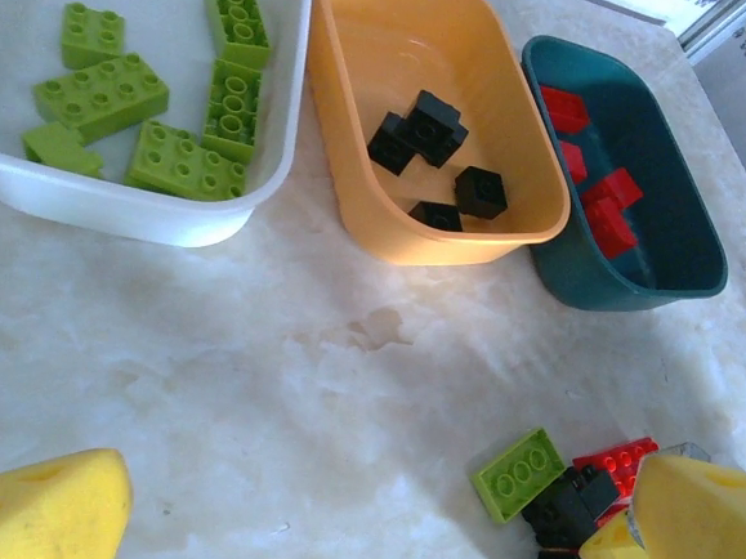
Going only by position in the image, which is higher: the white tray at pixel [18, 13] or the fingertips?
the white tray at pixel [18, 13]
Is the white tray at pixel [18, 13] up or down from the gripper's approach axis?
up
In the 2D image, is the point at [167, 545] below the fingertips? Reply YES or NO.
YES
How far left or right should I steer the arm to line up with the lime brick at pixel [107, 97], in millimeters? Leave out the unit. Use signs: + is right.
-152
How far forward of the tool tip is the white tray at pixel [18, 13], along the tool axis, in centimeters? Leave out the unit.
25.6
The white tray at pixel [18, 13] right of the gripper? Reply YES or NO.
NO
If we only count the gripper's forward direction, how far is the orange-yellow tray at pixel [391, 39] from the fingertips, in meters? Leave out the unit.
0.416
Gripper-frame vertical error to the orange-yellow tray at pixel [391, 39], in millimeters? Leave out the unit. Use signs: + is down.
-79
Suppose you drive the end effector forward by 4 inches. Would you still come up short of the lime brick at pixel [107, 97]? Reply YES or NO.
YES
